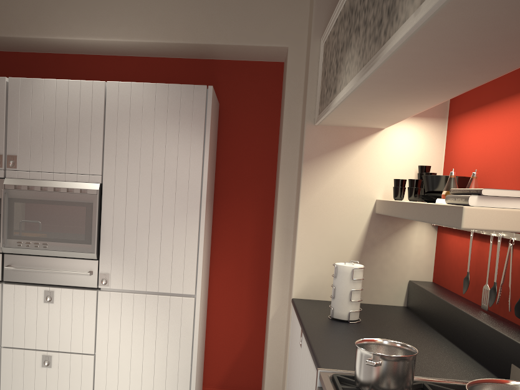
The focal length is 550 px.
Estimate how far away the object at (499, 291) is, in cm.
229.8
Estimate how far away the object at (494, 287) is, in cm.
239.7
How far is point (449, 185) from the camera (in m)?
2.467
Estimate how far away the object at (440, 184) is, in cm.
275.6
